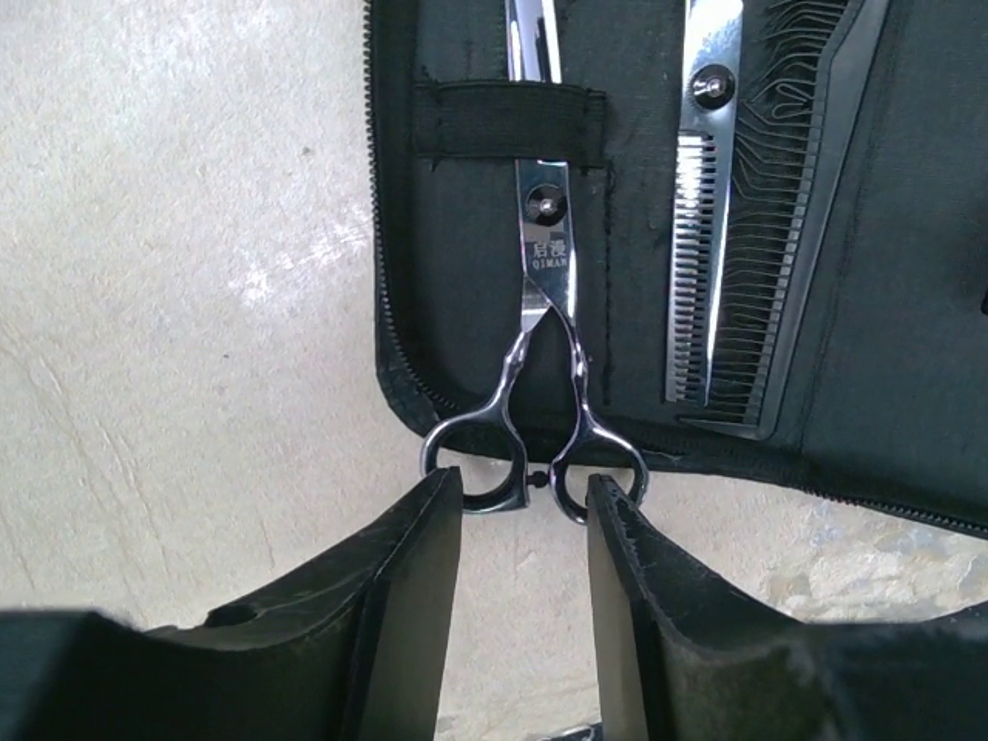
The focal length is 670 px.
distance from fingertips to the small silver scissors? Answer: Around 9.1 cm, I'd say.
